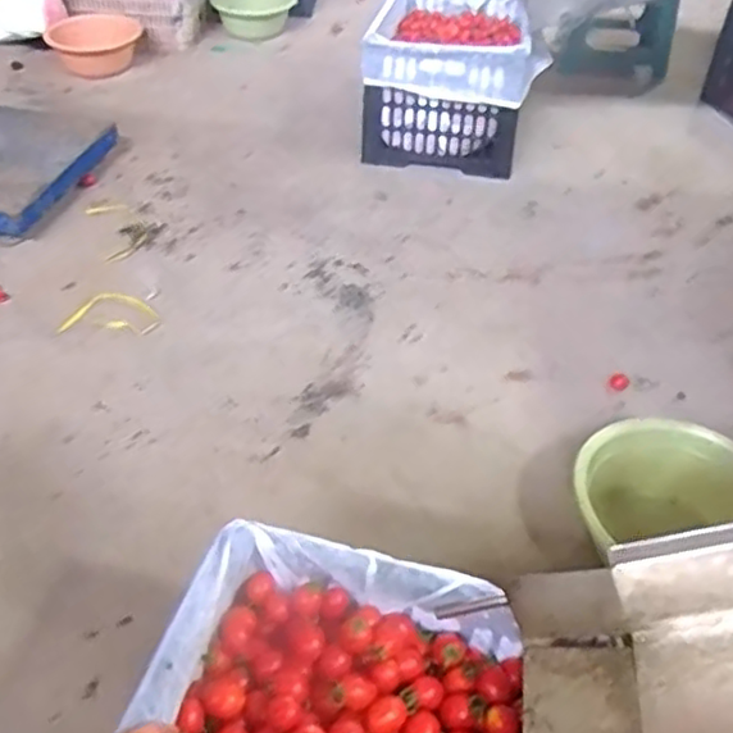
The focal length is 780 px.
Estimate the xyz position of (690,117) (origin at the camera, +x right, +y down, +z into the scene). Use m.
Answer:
(0.810, -0.626, 1.941)

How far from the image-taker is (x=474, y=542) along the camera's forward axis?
3.414 ft

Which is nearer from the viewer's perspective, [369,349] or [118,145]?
[369,349]

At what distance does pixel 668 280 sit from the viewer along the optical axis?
4.824 ft

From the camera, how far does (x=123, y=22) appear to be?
209.0cm

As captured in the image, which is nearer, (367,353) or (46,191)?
(367,353)

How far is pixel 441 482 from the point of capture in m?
1.103

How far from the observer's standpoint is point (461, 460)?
3.716 ft

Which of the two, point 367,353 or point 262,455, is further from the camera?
point 367,353

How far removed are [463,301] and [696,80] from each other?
1.180 m

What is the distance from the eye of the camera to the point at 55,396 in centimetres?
119.4

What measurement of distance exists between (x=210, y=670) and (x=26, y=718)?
33.0 cm

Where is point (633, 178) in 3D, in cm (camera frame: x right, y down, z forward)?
(58.6, -41.5, 171.2)

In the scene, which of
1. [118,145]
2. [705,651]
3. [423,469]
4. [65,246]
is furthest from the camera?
[118,145]

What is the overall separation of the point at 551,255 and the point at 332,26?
1267mm

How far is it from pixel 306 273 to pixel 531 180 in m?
0.584

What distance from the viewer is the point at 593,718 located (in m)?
0.588

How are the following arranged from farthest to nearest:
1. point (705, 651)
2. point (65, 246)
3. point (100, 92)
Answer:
point (100, 92) → point (65, 246) → point (705, 651)

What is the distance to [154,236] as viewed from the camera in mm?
1514

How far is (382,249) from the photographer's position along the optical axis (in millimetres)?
1519

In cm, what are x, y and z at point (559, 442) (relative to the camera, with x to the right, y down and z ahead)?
(28.1, 10.8, 117.7)

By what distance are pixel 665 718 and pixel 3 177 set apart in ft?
4.790

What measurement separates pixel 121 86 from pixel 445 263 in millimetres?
1108
